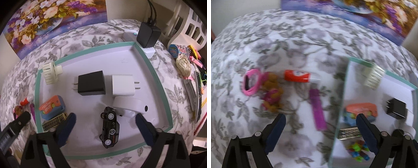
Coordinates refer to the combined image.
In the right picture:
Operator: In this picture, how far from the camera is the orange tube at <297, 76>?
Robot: ~180 millimeters
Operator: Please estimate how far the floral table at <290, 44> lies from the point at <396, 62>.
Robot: ~357 millimeters
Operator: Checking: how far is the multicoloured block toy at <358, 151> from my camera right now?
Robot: ~113 millimeters
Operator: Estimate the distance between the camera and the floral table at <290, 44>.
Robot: ~235 millimeters
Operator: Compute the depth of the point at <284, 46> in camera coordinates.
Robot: ~234 millimeters
